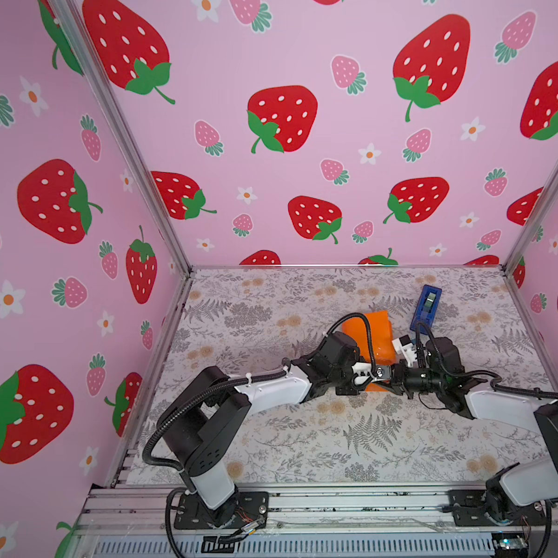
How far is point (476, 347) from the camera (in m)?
1.03
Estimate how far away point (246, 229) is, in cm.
115.3
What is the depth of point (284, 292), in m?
1.17
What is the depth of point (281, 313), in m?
1.12
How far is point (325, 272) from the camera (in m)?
1.24
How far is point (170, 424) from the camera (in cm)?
41.1
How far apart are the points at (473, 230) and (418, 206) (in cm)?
22.5
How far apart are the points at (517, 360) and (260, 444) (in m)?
0.77
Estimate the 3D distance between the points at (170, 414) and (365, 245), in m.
0.88
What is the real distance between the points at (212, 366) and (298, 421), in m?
0.44
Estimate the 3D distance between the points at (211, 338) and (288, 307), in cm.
26.1
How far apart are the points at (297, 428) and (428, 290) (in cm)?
57.9
